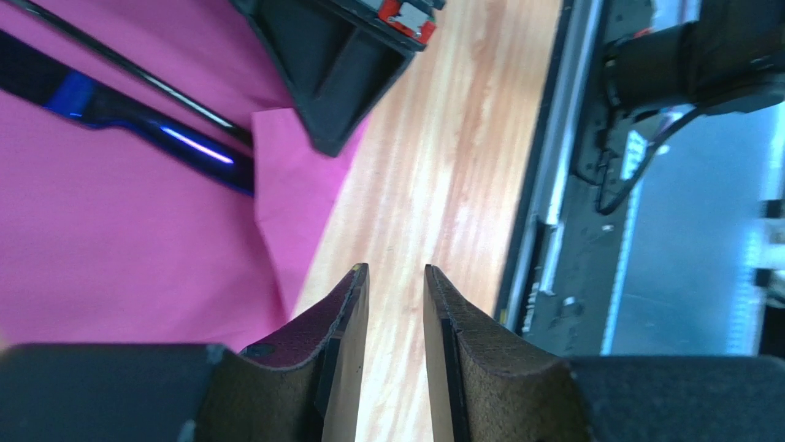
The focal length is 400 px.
- gripper has to go right for the glossy blue-black knife? Return a boolean.
- False
- Along the approach axis only, how far from the fingertips to the glossy blue-black knife? (in centimetres)
- Approx. 5.7 cm.
